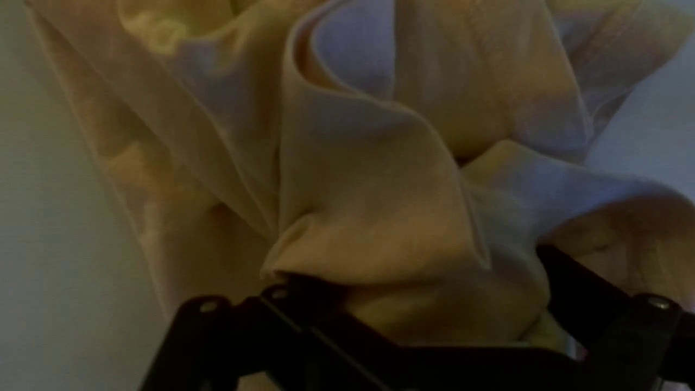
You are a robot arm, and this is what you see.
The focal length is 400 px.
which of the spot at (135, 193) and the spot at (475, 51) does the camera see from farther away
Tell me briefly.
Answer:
That would be the spot at (135, 193).
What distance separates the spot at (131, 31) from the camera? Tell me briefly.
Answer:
That's 12.4 centimetres.
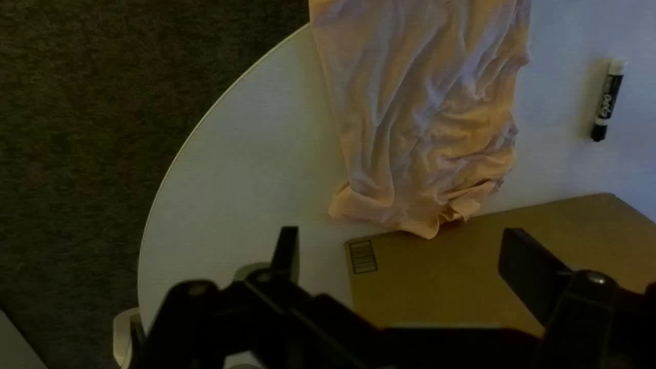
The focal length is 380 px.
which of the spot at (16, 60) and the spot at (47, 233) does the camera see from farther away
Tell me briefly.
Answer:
That would be the spot at (47, 233).
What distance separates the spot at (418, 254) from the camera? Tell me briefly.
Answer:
That's 60.2 centimetres.
